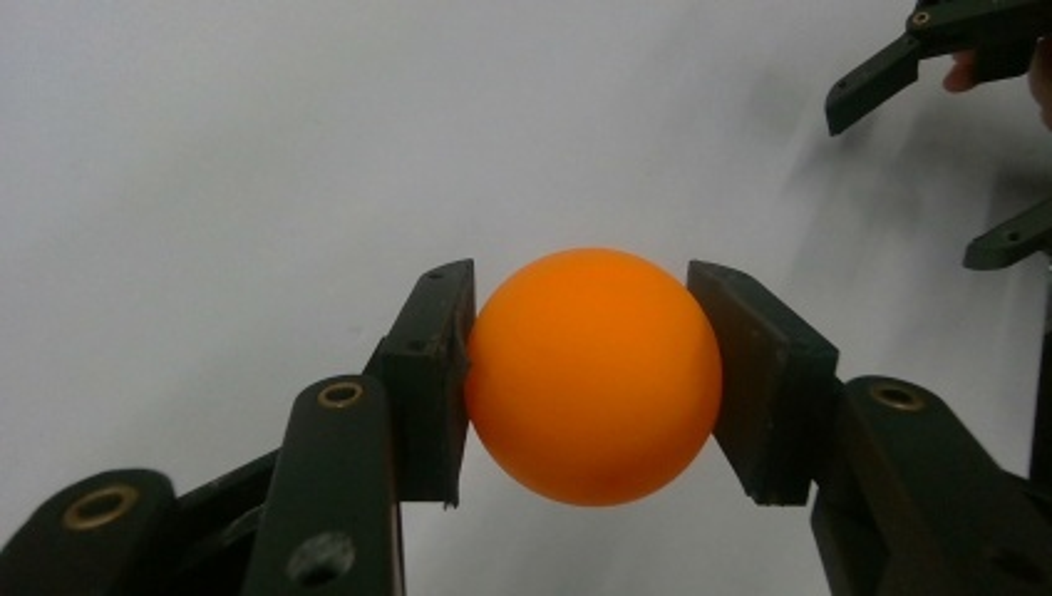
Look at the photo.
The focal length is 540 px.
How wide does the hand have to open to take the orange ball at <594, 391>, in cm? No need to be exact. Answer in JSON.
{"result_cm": 4}
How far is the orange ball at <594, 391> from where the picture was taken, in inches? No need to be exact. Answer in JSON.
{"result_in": 3}
